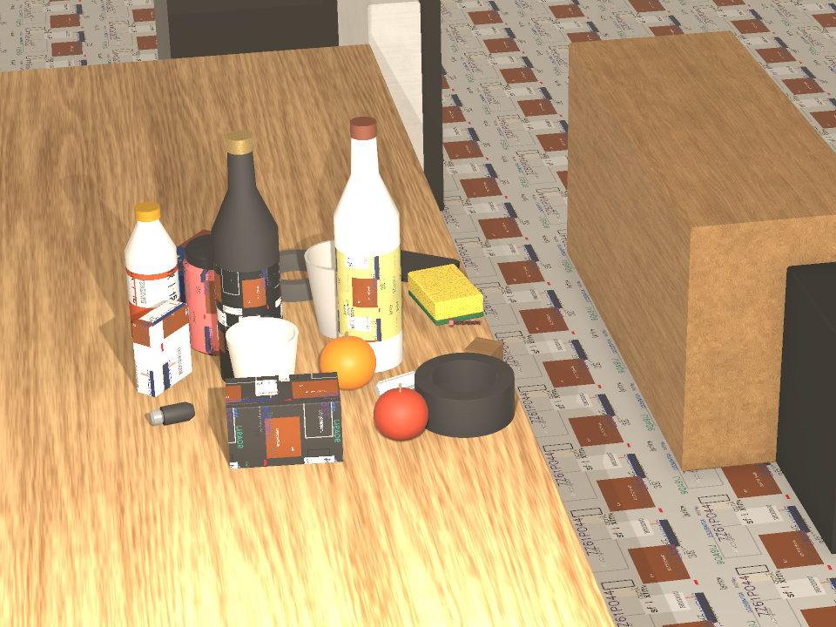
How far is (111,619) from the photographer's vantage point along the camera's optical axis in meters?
2.209

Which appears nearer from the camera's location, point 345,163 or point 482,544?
point 482,544

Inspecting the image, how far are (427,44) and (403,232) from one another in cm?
169.5

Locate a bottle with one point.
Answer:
(150, 263)

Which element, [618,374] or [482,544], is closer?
[482,544]

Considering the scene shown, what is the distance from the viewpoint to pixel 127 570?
228.6 centimetres

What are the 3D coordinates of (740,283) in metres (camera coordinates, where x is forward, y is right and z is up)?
(3.684, 0.525, 0.049)

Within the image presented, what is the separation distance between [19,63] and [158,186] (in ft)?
8.658

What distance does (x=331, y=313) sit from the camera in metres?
2.711

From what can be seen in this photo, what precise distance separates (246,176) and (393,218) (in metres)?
0.177

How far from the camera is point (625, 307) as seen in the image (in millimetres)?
4132

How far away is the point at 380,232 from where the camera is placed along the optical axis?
8.448 ft

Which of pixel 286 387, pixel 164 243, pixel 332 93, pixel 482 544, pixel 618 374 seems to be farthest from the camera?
pixel 618 374

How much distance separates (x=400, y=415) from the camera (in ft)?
8.119

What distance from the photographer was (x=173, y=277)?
105.13 inches

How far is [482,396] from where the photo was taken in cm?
249.5

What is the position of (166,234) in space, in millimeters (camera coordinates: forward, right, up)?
(2660, -295, 93)

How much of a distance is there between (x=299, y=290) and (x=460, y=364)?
1.055 feet
